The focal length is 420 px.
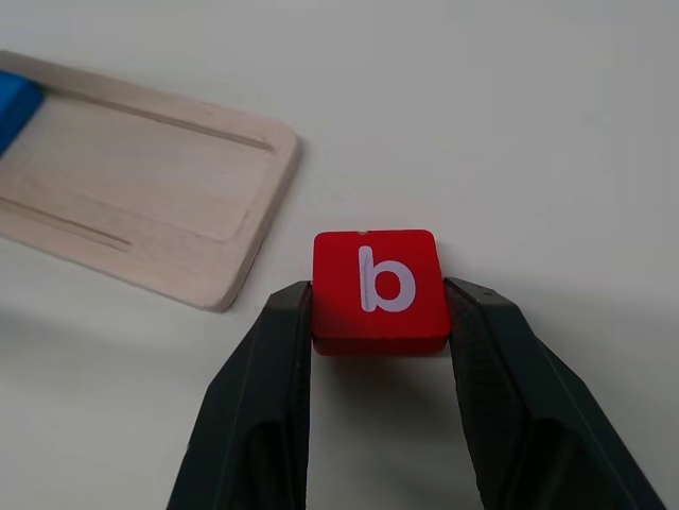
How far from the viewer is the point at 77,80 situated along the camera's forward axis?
0.158 metres

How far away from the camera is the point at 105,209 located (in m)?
0.137

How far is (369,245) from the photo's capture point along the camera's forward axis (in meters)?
0.103

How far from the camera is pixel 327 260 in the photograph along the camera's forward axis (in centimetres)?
10.2

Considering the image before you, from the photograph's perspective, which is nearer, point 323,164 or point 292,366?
point 292,366

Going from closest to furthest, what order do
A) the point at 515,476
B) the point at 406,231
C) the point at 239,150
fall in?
1. the point at 515,476
2. the point at 406,231
3. the point at 239,150

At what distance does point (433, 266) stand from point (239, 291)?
0.195 ft

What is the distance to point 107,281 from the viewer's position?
13.2 centimetres

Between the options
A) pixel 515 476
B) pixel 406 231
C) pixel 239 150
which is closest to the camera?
pixel 515 476

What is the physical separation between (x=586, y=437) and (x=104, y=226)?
0.452ft

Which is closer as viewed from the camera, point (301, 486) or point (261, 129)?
point (301, 486)

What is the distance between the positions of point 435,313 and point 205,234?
76 millimetres

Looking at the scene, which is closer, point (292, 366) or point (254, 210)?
point (292, 366)

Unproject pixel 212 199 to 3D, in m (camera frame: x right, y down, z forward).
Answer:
(-0.039, -0.018, 0.137)

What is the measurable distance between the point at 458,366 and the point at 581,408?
0.027m

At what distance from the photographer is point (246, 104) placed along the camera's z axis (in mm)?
153

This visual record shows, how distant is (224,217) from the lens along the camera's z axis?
133 millimetres

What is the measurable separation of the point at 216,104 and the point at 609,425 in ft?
0.481

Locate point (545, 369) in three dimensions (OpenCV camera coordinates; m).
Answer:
(0.033, 0.018, 0.065)

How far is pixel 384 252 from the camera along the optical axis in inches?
4.01

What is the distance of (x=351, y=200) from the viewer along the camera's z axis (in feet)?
0.451

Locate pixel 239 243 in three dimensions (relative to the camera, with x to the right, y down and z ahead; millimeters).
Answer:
(-29, -4, 128)

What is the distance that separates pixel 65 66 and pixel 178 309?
11.2 cm
